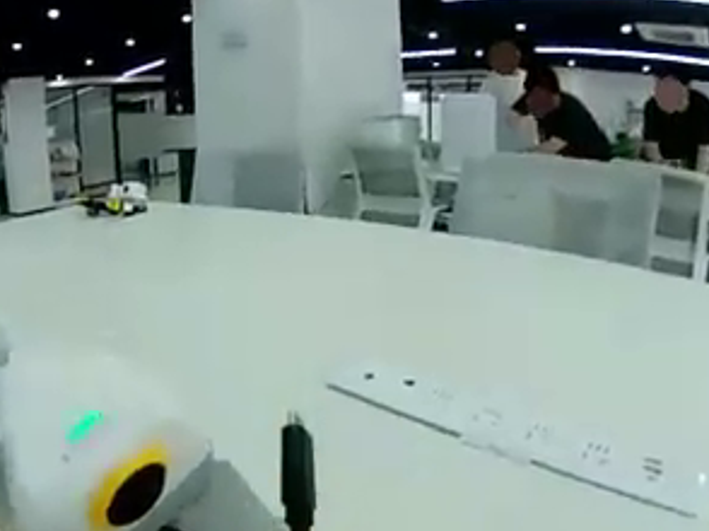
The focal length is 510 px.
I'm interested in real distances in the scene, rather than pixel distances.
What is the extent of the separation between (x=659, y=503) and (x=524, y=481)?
0.300 feet

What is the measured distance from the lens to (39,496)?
0.095m

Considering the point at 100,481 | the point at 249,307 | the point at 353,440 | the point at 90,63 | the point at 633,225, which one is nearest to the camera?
the point at 100,481

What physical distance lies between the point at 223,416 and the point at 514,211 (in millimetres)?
828

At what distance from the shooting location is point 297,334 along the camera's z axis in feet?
1.663

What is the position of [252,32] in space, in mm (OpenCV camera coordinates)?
(-608, -1485, 2927)

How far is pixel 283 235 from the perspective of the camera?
0.998 metres

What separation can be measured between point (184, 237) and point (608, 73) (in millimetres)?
5768

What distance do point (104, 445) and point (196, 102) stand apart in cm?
360.9

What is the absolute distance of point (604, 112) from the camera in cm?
528.1

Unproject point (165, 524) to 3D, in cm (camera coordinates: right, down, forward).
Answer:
(-6.2, 8.6, 14.5)

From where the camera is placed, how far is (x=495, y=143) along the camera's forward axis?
2.364 meters

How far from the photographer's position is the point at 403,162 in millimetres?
2561

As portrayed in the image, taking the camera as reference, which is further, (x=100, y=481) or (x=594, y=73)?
(x=594, y=73)

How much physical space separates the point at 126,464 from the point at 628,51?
20.721ft

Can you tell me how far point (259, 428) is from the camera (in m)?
0.337

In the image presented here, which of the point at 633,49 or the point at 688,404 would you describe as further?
the point at 633,49

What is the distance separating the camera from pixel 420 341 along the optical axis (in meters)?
0.488

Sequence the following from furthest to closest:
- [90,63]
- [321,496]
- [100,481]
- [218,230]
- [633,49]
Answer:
[90,63] → [633,49] → [218,230] → [321,496] → [100,481]

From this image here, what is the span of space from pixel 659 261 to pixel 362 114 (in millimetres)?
2087

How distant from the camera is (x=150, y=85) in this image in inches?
224.70

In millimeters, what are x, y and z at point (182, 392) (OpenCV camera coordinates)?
(-139, 102, 384)
